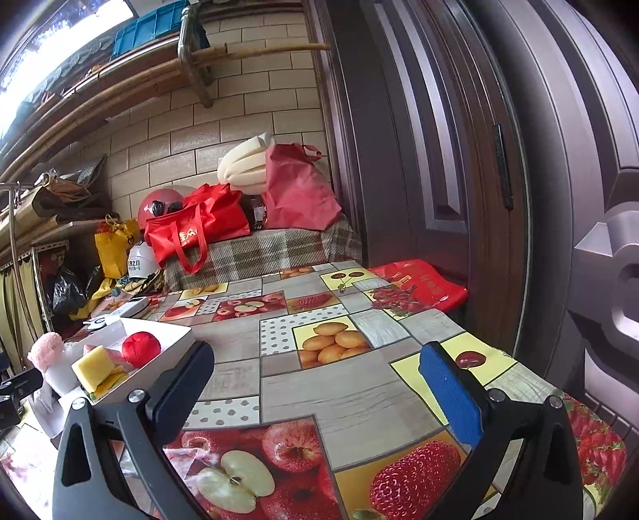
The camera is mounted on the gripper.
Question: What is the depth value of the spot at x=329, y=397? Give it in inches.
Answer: About 9.4 inches.

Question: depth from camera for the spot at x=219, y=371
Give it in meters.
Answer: About 0.305 meters.

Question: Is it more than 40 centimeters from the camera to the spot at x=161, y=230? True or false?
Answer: True.

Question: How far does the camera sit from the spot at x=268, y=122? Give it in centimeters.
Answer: About 105.5 centimeters.

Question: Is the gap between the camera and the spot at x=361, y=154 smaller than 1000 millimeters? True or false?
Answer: True.

